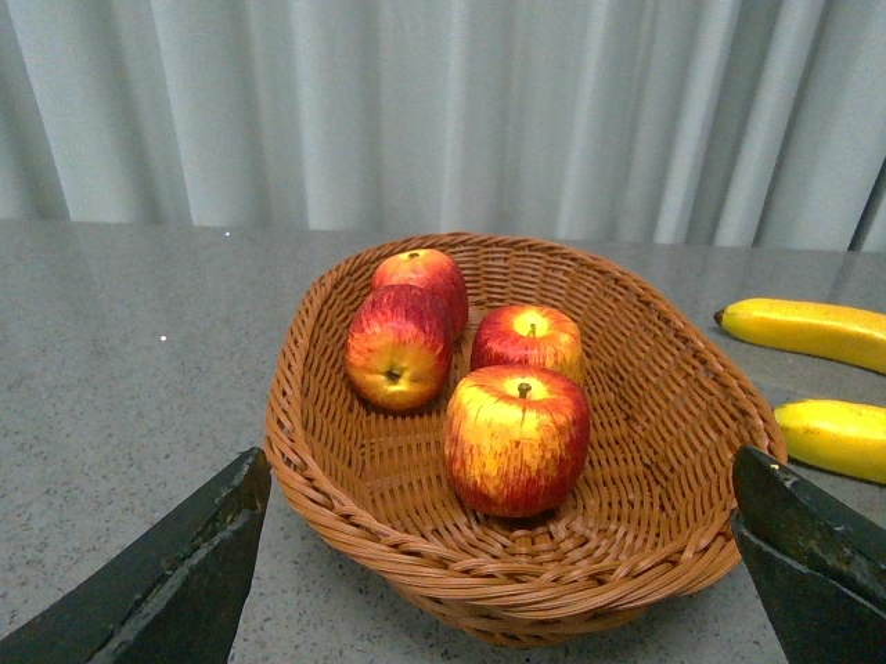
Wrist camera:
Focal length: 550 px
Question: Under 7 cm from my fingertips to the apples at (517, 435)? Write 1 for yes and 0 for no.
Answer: 0

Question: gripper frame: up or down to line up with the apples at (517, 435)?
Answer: down

